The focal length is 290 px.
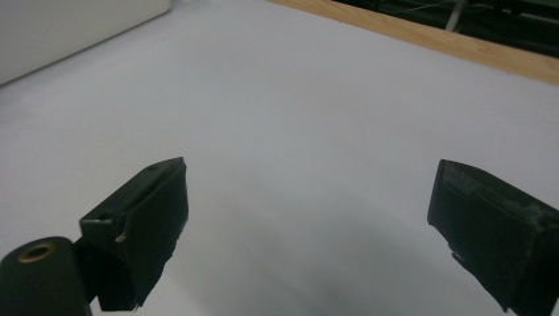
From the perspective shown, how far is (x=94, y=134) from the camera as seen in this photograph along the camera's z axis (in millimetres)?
260

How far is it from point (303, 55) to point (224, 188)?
0.197 m

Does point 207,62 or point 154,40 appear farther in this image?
point 154,40

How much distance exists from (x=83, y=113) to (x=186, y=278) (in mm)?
205

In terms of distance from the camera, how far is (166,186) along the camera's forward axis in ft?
0.252

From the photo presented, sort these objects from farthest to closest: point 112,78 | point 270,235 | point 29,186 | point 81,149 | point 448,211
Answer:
point 112,78
point 81,149
point 29,186
point 270,235
point 448,211

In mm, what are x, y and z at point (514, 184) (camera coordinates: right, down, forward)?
(178, 21, 215)

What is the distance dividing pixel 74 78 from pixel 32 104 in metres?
0.049

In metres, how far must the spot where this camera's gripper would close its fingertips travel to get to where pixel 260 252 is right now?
0.096

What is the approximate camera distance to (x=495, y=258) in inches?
2.66

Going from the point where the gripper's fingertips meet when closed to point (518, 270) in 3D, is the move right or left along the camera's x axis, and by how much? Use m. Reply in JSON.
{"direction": "right", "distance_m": 0.043}

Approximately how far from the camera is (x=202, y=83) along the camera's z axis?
30.6cm

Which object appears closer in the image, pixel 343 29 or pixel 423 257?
pixel 423 257

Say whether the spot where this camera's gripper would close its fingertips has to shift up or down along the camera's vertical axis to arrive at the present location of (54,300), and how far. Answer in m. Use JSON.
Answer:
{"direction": "down", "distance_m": 0.017}

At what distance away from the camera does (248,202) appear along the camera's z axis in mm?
212

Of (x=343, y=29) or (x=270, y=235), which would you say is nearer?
(x=270, y=235)

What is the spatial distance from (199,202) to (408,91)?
0.746 feet

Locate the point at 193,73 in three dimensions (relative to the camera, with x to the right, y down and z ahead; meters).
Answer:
(-0.095, -0.094, 0.318)

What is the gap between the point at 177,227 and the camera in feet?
0.273

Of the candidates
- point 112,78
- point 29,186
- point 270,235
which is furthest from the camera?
point 112,78

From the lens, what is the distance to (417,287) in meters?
0.171

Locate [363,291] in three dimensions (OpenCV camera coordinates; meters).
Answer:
(0.050, 0.080, 0.171)

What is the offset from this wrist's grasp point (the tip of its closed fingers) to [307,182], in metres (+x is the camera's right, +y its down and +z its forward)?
(0.013, 0.013, 0.109)

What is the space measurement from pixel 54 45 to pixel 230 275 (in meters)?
0.332

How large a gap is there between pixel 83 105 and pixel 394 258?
31.3 cm

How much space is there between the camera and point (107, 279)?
63 mm

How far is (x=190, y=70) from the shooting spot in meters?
0.321
